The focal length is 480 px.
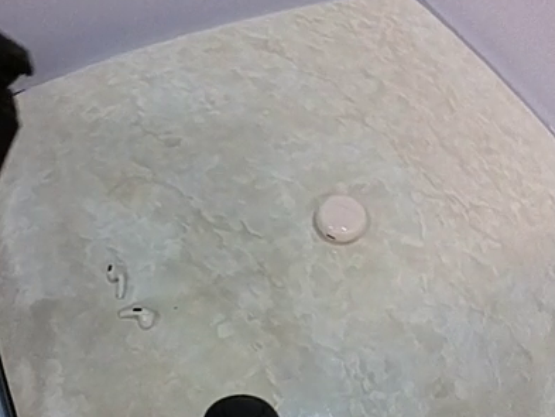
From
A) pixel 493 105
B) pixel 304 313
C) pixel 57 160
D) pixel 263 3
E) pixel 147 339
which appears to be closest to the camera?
pixel 147 339

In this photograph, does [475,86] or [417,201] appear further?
[475,86]

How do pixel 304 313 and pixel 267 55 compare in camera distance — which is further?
pixel 267 55

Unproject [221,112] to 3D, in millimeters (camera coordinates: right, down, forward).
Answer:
(-64, -111, 545)

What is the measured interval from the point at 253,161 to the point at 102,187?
16.0 centimetres

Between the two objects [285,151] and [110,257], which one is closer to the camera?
[110,257]

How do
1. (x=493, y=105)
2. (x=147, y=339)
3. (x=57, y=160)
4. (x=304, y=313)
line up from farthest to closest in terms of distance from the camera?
(x=493, y=105) > (x=57, y=160) > (x=304, y=313) > (x=147, y=339)

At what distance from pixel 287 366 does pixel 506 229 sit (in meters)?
0.28

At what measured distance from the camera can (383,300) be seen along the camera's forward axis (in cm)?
43.3

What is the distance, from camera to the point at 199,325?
1.329 ft

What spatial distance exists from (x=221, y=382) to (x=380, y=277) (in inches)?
6.96

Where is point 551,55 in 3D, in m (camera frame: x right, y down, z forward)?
(0.371, -0.211, 0.562)

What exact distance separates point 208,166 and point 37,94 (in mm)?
258

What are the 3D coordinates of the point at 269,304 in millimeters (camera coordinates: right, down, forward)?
(-7, 85, 421)

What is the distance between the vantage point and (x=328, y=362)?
1.301 ft

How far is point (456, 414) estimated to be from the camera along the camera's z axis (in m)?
0.38

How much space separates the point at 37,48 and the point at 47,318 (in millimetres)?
381

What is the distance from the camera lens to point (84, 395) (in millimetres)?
360

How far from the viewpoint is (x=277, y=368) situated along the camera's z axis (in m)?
0.39

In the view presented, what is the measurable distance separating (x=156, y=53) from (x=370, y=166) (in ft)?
1.03

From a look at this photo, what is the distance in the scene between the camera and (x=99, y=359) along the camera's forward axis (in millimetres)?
378

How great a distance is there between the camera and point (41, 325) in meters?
0.39

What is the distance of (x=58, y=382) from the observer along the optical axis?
363 millimetres
